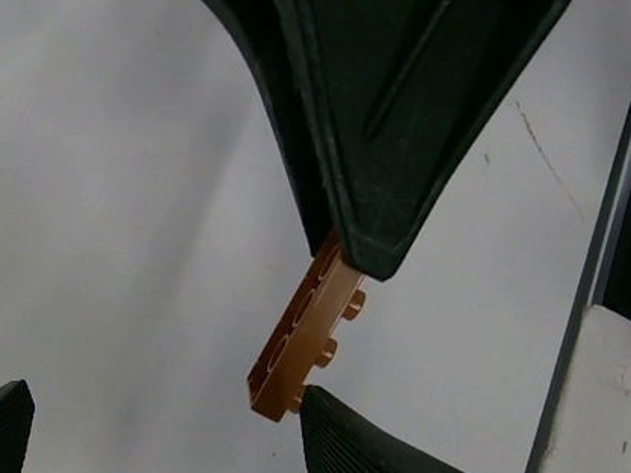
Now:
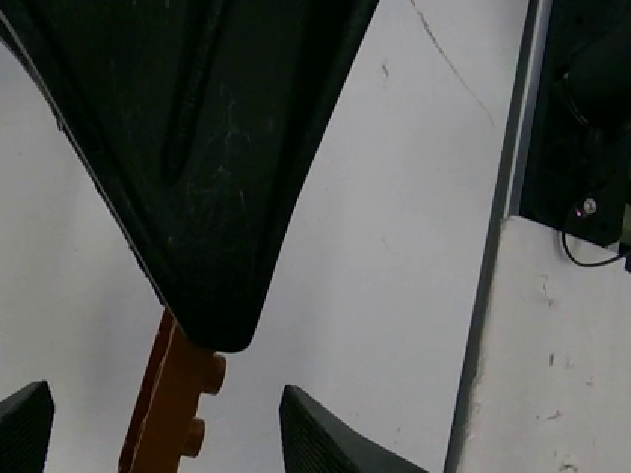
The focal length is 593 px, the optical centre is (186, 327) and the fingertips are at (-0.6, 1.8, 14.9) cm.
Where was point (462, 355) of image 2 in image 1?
[536, 426]
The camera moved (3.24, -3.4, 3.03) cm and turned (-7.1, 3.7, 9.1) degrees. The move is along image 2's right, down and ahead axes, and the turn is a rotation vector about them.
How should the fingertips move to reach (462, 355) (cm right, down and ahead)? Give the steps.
Match in image 1: (536, 426)
Lens distortion: small
Without the rotation = (536, 426) rotated by (7.1, -3.7, -9.1) degrees = (489, 299)
Disparity in y = 299 − 355 = -56 px
Pixels from centre = 299 − 327 = -28 px
Depth = (focal length × move down − pixels from centre × move ahead) ÷ disparity = (593 × (-3.4) − (-28) × 3.03) ÷ (-56) = (-2016.2 − (-84.84)) ÷ (-56) = -1931.36 ÷ (-56) = 34.5 cm
Right of the camera = (x − centre x) × depth ÷ focal length = (462 − 186) × 34.5 ÷ 593 = 16.1 cm
Down from the camera = (y − centre y) × depth ÷ focal length = (355 − 327) × 34.5 ÷ 593 = 1.6 cm
From the fingertips = (right, down, depth) − fingertips = (16.1, 1.6, 34.5) − (-0.6, 1.8, 14.9) = (16.7, -0.2, 19.6) cm
Is that point where the fingertips would close? no
